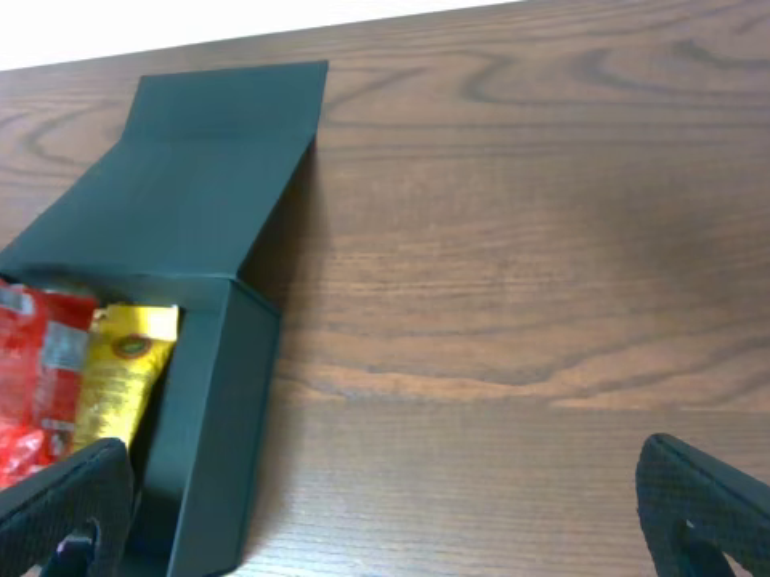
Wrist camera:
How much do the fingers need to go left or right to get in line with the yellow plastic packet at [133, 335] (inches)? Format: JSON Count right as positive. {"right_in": -7.4}
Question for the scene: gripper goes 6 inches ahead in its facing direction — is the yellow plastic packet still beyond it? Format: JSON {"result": true}
